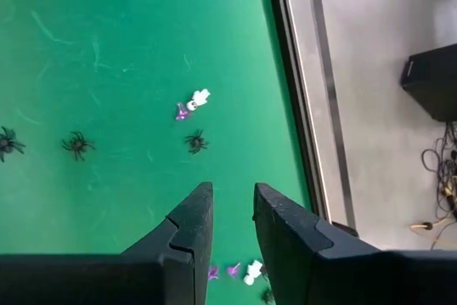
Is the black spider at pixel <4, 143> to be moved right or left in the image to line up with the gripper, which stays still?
Right

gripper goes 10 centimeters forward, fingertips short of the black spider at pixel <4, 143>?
Yes

